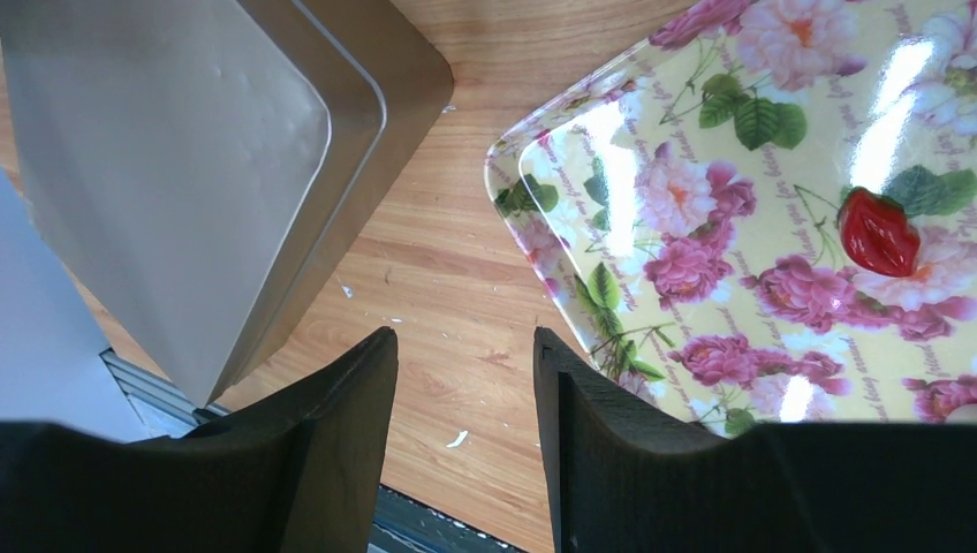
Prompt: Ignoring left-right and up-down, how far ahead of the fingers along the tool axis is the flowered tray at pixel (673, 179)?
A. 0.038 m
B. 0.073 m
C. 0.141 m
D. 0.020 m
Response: B. 0.073 m

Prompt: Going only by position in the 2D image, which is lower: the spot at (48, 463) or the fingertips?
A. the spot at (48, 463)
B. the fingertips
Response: A. the spot at (48, 463)

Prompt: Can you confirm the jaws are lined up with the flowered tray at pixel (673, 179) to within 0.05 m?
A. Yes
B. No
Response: B. No

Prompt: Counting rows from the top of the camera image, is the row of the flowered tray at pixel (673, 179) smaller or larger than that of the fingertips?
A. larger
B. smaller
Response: B. smaller

